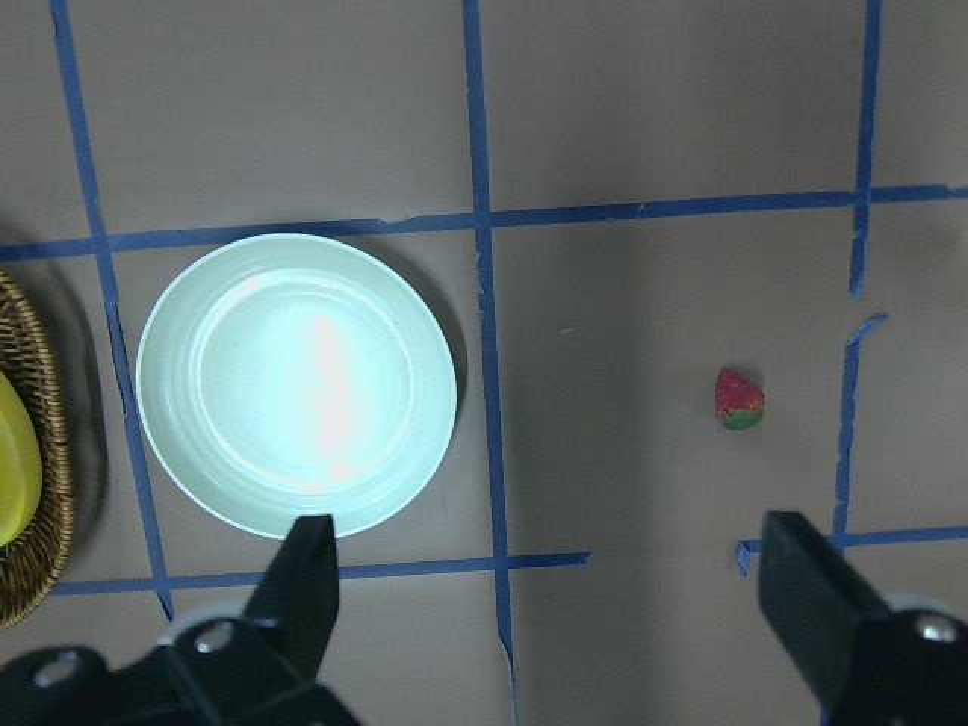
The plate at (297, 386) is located 13.0 inches from the end effector's fingertips.
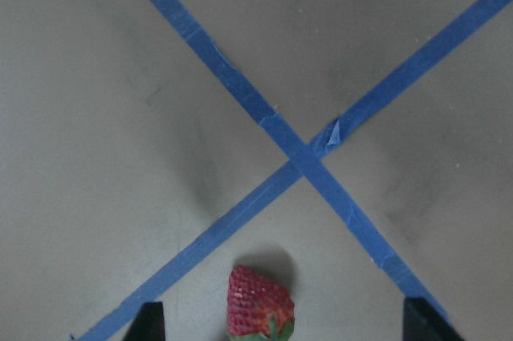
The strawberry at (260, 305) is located 0.5 inches from the end effector's fingertips.
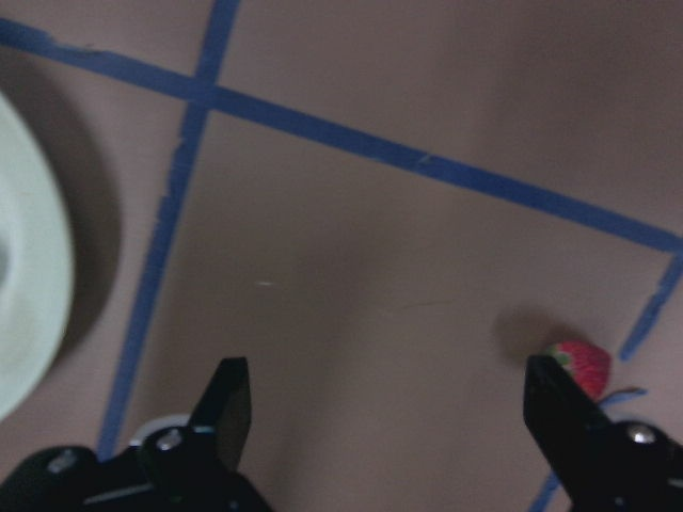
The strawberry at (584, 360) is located 5.3 inches from the end effector's fingertips.
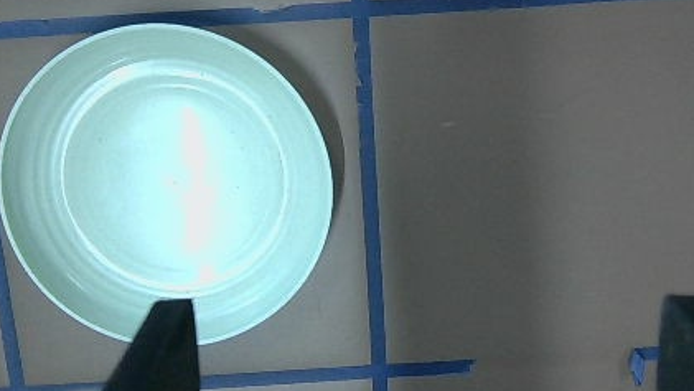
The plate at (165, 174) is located 13.5 inches from the end effector's fingertips.
